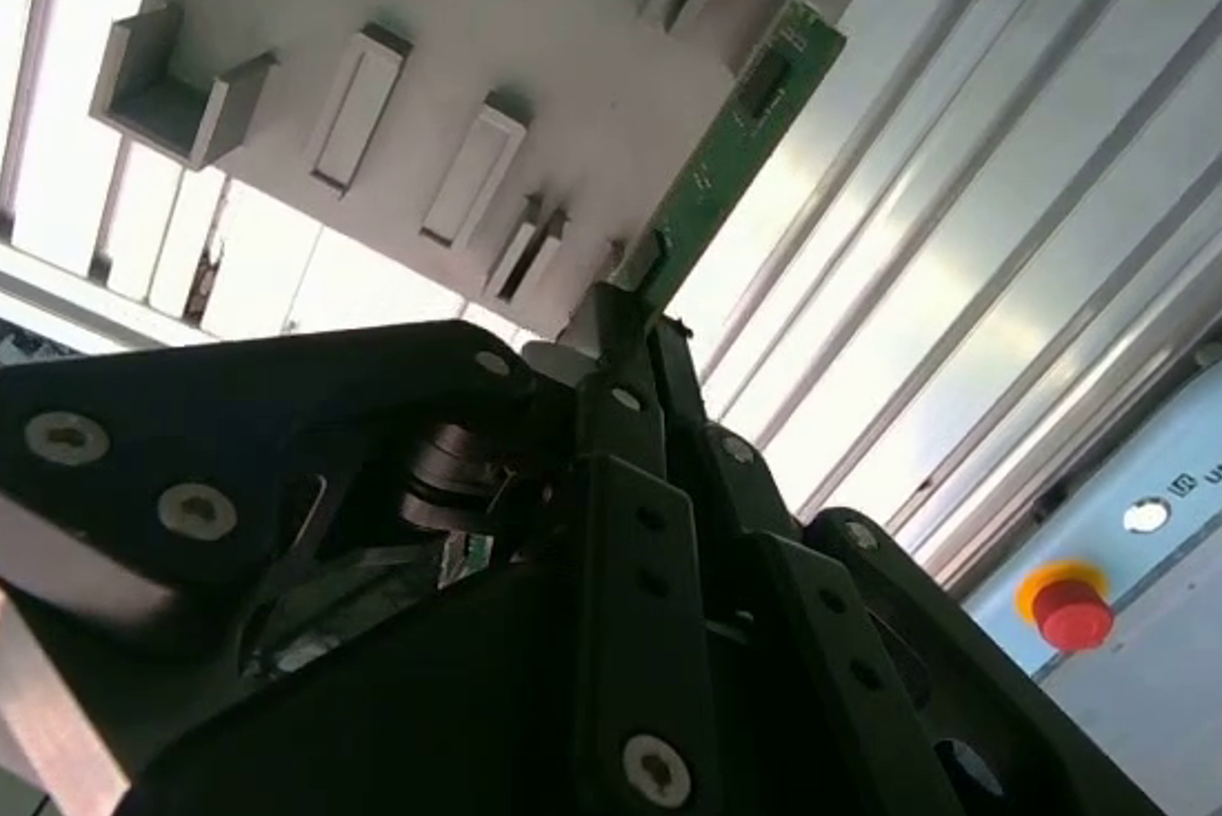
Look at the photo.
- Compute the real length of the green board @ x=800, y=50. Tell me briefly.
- 2.2 inches.
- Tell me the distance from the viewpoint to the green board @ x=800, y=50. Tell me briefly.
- Roughly 5.9 inches from the viewpoint.
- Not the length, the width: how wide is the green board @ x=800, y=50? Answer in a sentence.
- That'd be about 0.5 inches.
